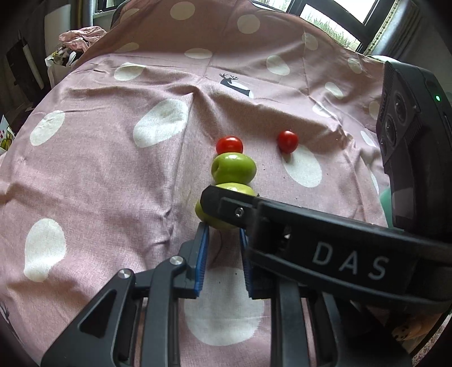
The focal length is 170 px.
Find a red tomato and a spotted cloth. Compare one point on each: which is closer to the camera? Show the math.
Red tomato: pixel (228, 144), depth ≈ 16.9 cm
Spotted cloth: pixel (106, 172), depth ≈ 13.8 cm
Depths: 13.8 < 16.9
Closer to the camera: spotted cloth
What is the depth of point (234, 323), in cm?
10.3
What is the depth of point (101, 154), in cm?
14.5
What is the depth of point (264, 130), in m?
0.215
